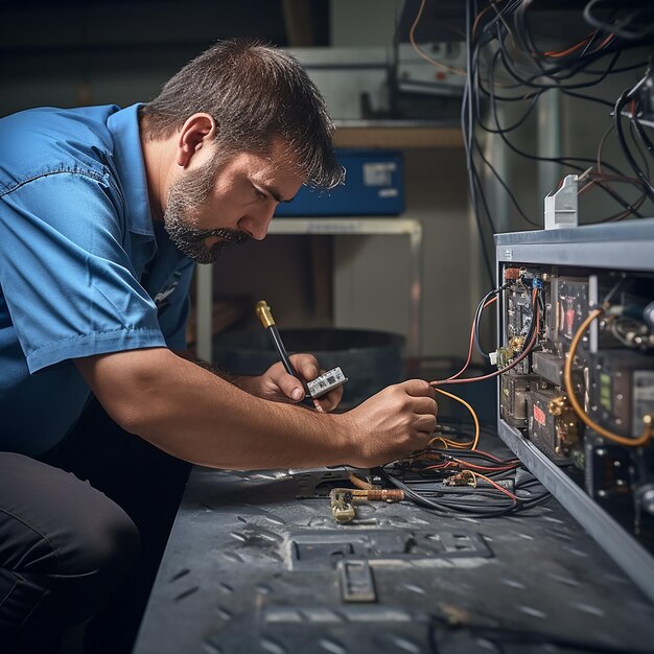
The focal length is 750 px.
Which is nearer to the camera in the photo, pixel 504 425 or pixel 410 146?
pixel 504 425

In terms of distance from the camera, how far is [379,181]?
2377 mm

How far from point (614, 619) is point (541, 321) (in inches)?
18.0

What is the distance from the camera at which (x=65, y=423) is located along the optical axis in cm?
120

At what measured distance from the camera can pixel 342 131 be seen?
2406 mm

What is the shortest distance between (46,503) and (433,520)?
50 cm

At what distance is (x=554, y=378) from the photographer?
0.93 meters

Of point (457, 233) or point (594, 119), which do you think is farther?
point (457, 233)

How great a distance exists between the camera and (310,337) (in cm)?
239

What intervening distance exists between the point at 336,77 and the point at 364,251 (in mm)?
914

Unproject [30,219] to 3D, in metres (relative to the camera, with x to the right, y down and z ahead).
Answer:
(-0.38, -0.14, 0.97)

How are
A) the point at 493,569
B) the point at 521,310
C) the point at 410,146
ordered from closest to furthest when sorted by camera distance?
1. the point at 493,569
2. the point at 521,310
3. the point at 410,146

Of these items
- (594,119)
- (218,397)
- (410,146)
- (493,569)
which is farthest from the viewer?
(410,146)

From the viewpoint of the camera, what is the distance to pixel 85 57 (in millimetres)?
3371

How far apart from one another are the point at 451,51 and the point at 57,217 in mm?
1431

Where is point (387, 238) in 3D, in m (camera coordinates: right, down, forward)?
(0.25, -0.37, 3.11)

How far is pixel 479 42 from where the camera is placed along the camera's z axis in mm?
1417

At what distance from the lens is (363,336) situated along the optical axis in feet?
7.78

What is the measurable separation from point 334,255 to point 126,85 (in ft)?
4.10

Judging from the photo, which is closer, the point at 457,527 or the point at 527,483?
the point at 457,527

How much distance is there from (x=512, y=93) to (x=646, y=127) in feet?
1.87

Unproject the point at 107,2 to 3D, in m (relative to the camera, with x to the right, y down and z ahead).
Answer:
(-0.97, -1.43, 3.29)

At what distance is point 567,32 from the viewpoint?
4.77 feet
